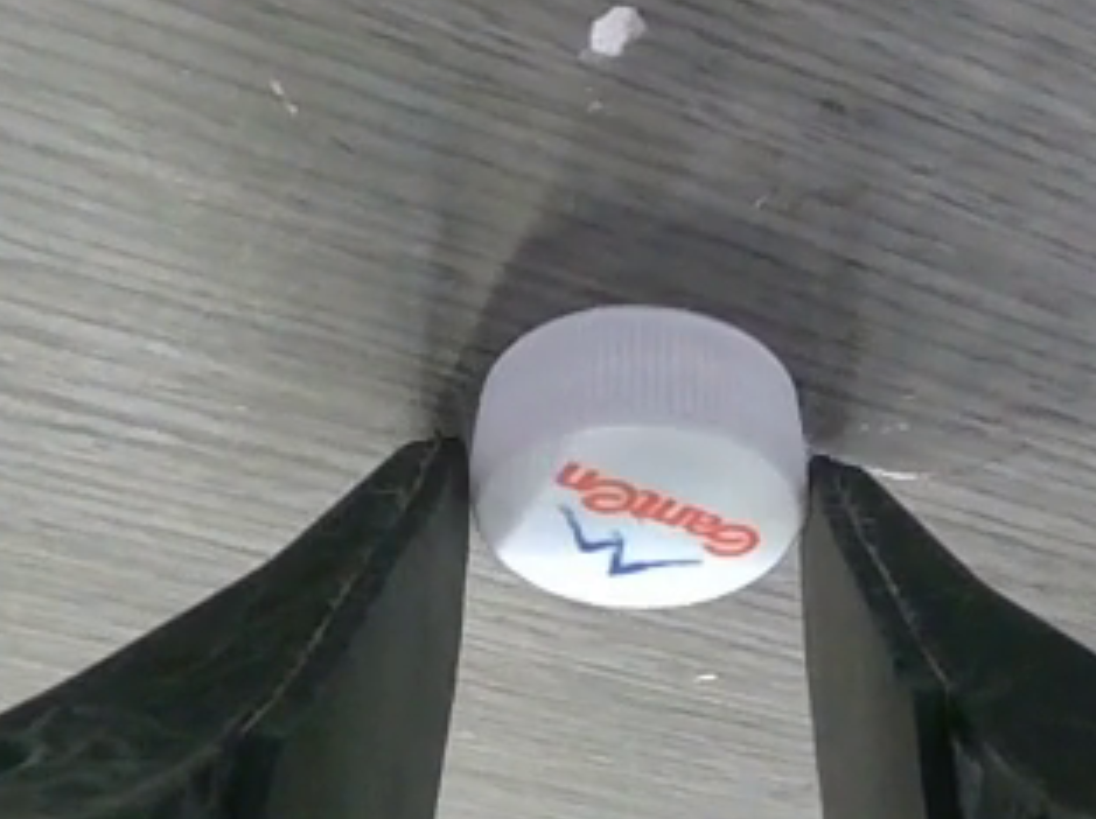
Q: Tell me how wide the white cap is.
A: 30 mm
